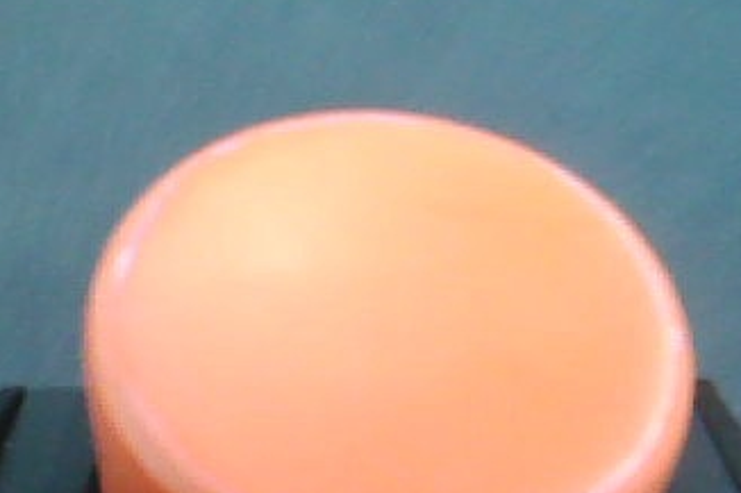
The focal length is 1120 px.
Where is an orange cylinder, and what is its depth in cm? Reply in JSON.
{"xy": [389, 369], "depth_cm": 8.0}
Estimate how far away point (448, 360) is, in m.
0.081
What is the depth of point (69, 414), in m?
0.103
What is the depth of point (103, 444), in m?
0.082
